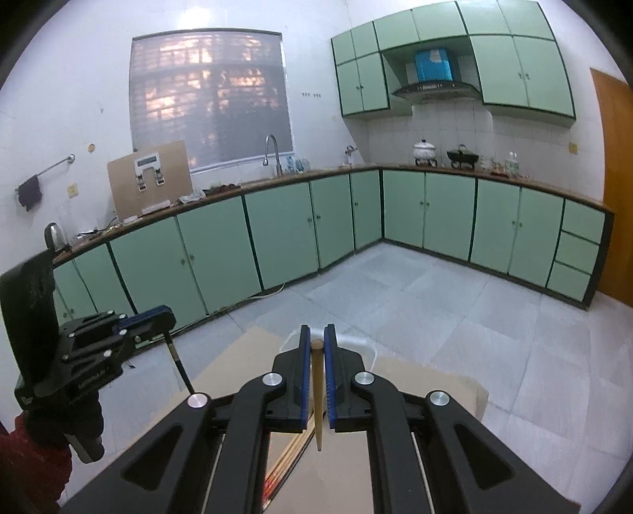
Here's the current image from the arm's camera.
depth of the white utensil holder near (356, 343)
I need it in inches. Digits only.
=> 15.0
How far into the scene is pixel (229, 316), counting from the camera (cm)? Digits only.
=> 154.9
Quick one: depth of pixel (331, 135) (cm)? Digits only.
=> 230.8
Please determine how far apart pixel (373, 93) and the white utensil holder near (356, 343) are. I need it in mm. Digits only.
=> 2426
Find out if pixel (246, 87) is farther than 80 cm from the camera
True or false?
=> True.
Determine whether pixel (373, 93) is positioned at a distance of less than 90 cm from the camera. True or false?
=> False.
